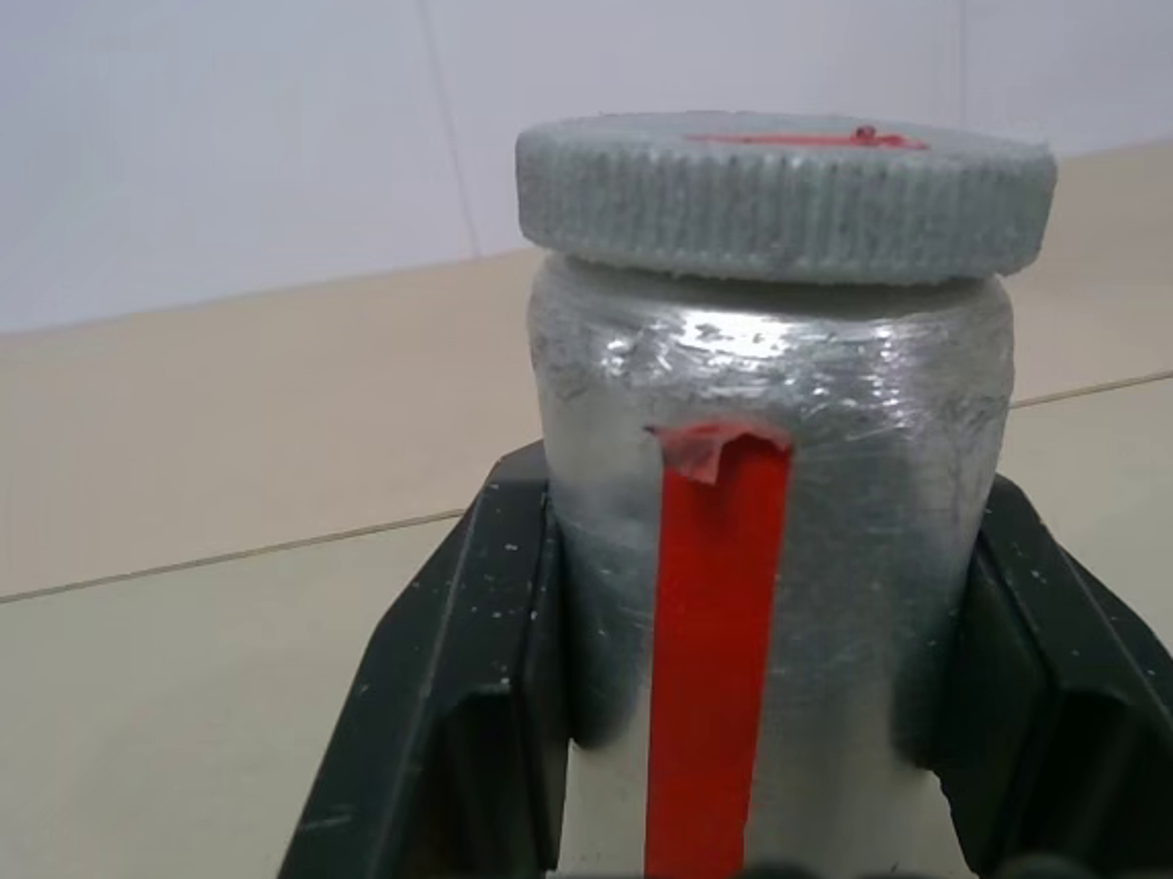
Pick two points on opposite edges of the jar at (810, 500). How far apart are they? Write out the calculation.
Physical size ≈ 3.6 cm
Endpoints: (552, 500), (983, 500)
Size in the image = 983 - 552 = 431 px
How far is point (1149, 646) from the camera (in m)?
0.063
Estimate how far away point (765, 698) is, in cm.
6.5
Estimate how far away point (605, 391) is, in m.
0.062
